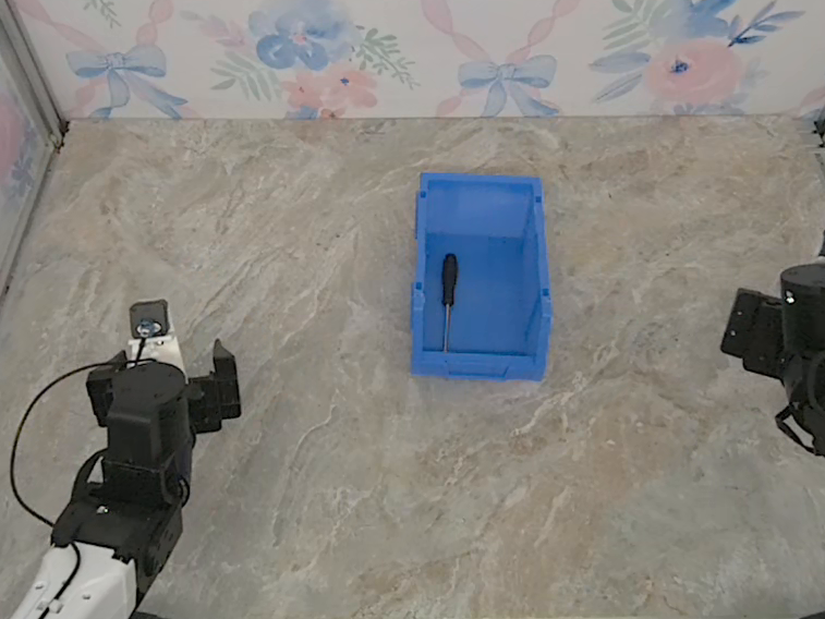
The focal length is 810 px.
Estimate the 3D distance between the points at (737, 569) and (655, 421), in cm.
17.0
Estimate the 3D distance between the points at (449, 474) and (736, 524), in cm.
30.5
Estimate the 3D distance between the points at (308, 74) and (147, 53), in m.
0.231
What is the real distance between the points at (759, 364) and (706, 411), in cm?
23.7
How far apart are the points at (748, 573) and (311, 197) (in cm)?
69.0
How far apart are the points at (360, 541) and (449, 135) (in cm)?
59.7
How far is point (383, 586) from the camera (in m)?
0.825
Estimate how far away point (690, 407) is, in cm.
94.7
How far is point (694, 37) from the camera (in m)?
1.141
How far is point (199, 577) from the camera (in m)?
0.830
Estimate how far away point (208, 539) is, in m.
0.851
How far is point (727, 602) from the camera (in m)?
0.817
